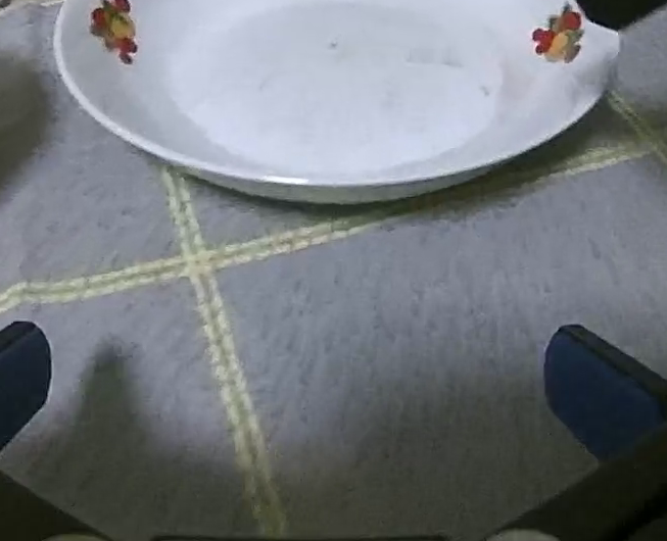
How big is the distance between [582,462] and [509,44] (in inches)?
6.01

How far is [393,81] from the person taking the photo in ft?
0.805

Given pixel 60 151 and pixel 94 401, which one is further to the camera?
pixel 60 151

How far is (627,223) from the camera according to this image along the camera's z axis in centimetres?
20.7

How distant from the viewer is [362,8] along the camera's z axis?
0.903 ft

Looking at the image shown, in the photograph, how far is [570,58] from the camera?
229mm

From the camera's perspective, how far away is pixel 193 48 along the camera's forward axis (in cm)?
25.7

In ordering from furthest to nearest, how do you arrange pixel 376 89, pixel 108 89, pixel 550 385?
pixel 376 89, pixel 108 89, pixel 550 385

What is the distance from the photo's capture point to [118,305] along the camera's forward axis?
0.191 meters

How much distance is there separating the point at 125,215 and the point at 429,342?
93mm

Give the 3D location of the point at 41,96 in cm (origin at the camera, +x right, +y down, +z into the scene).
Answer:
(-10.3, -5.9, 24.8)

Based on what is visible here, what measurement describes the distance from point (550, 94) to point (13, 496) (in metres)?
0.198

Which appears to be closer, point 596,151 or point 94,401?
point 94,401

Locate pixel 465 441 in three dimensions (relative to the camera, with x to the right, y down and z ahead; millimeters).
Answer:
(29, 39, 167)

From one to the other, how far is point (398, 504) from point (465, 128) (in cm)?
12.0

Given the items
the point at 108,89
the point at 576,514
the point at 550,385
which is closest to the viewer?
the point at 576,514

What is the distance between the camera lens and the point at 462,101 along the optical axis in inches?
9.35

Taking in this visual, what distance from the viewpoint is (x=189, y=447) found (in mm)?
166

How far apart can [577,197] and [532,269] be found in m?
0.032

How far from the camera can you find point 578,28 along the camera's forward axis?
233 millimetres

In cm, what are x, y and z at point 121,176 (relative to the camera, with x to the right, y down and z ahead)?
(-6.4, -2.8, 22.2)

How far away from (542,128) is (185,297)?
10.5cm

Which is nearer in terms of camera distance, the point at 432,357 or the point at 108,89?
the point at 432,357
